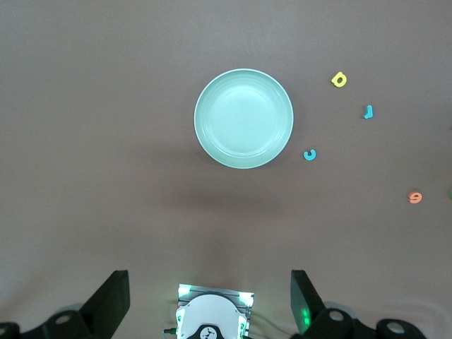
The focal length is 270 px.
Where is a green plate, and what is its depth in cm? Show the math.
Location: (244, 112)
Edge pixels: (243, 68), (243, 168)
Size in pixels = 168 - 68 = 100 px
True size ~ 19.6 cm
Depth = focal length * true size / size in pixels = 270 * 19.6 / 100 = 52.9 cm
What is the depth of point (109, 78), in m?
0.551
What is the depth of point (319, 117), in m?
0.559
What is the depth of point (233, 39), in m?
0.521
